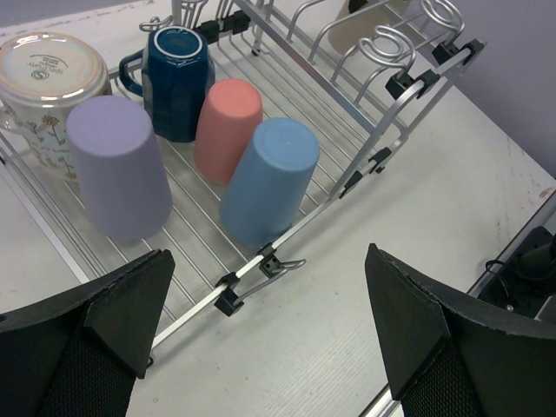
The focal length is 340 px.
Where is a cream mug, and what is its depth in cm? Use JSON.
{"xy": [50, 71], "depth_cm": 27.7}
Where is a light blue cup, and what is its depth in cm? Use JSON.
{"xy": [263, 195], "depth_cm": 30.4}
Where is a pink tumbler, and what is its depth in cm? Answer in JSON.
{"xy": [230, 116], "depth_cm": 31.9}
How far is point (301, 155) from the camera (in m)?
0.286
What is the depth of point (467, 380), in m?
0.074
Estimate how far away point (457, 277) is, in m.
0.484
